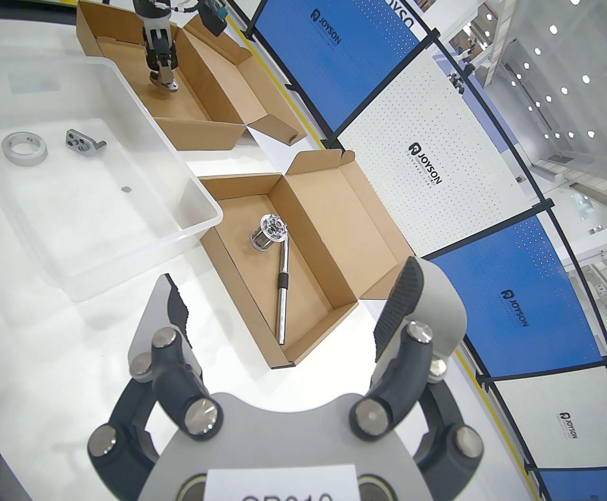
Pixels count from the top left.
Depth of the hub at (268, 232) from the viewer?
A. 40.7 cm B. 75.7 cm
A
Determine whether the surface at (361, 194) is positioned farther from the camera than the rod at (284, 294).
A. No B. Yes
B
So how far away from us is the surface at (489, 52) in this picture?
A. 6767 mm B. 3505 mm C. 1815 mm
B
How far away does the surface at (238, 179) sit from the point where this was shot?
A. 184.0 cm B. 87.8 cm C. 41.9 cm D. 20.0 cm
C
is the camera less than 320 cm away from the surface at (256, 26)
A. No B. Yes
B
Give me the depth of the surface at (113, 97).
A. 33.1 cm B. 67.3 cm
A
